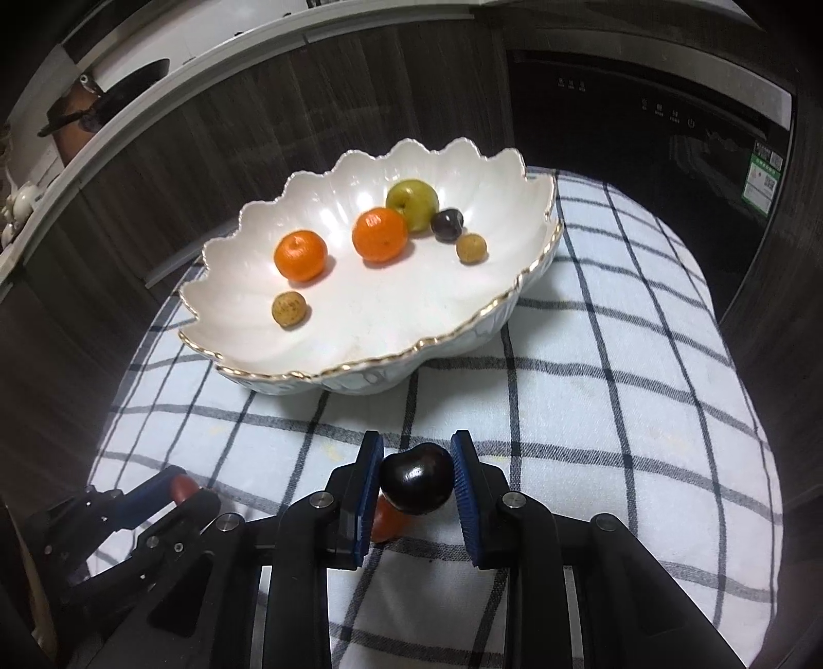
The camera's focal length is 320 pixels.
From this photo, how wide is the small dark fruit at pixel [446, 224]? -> Roughly 1.0 in.
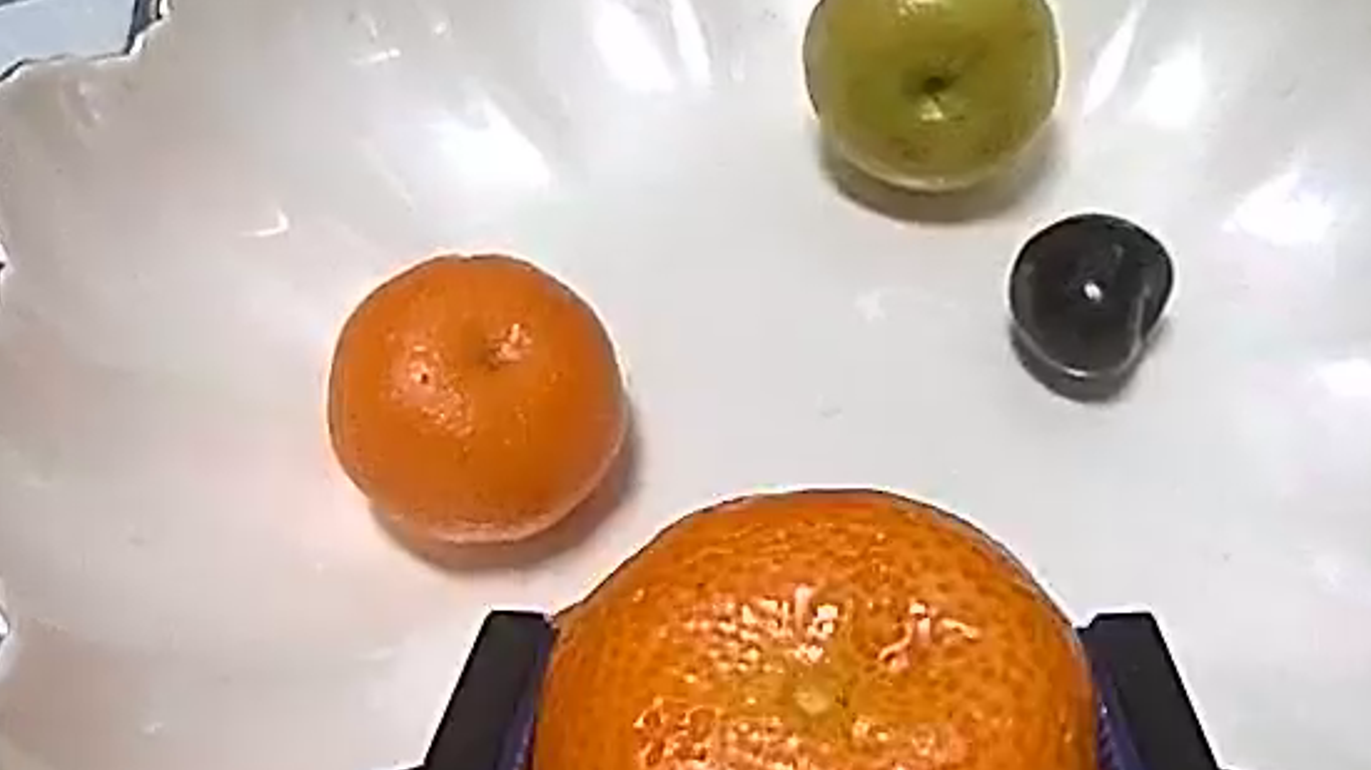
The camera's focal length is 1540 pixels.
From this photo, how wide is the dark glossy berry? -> Roughly 1.1 in.
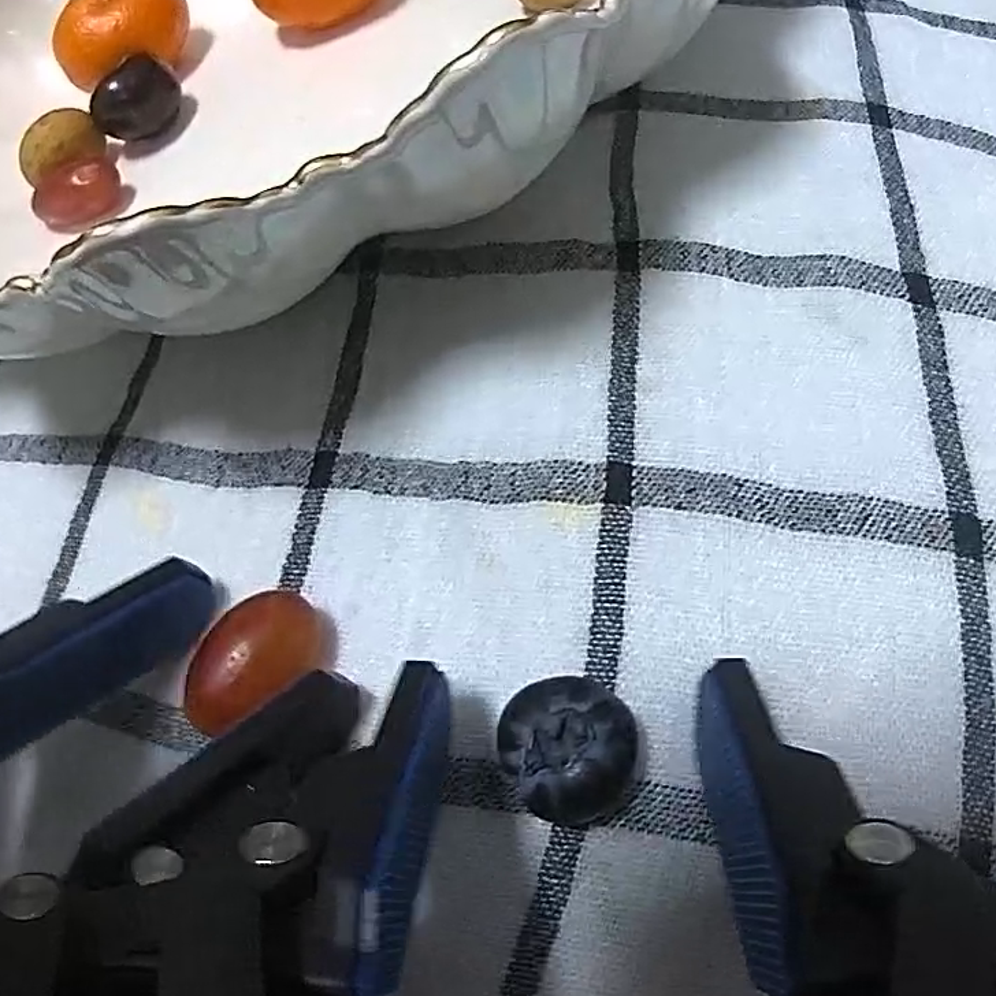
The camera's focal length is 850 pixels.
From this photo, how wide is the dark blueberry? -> Roughly 0.8 in.
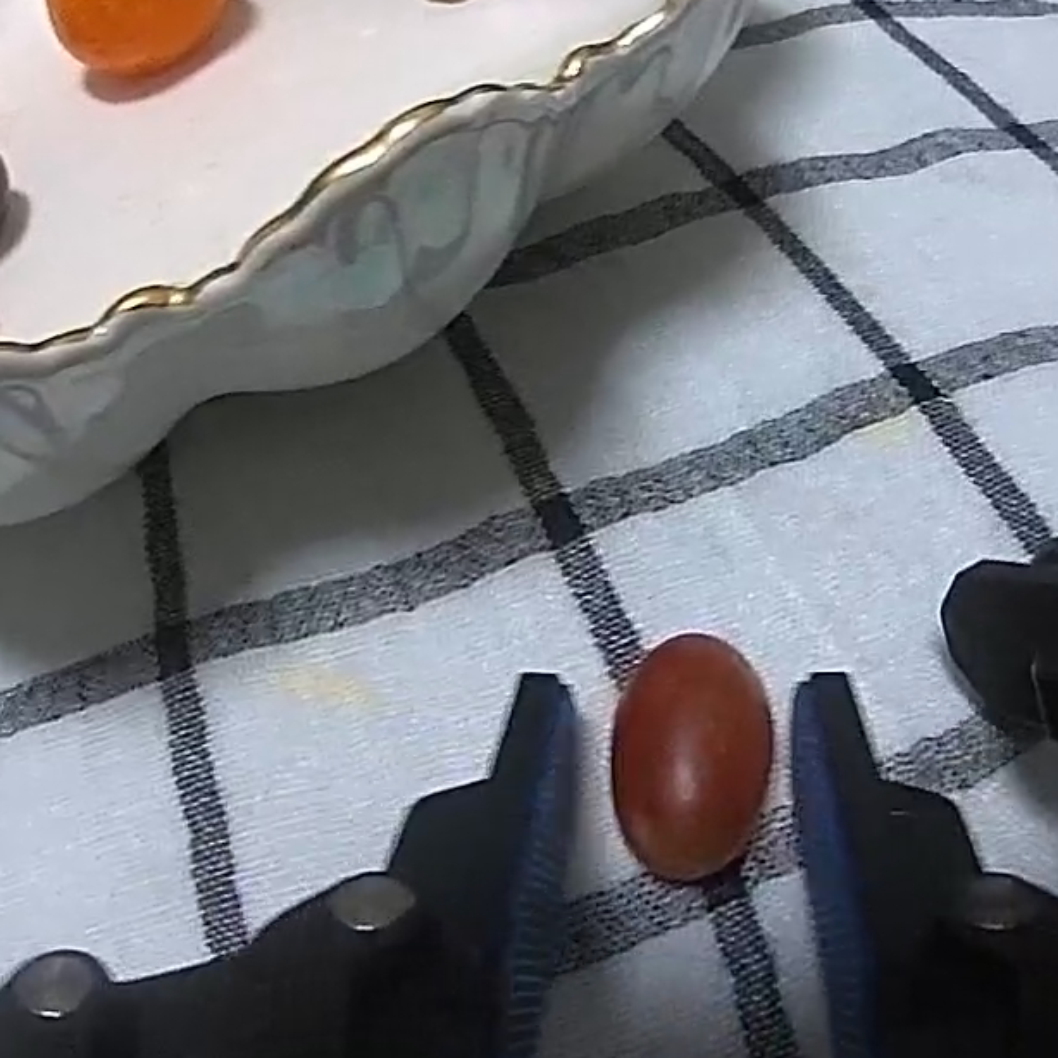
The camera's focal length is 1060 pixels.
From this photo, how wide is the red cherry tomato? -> Roughly 0.7 in.
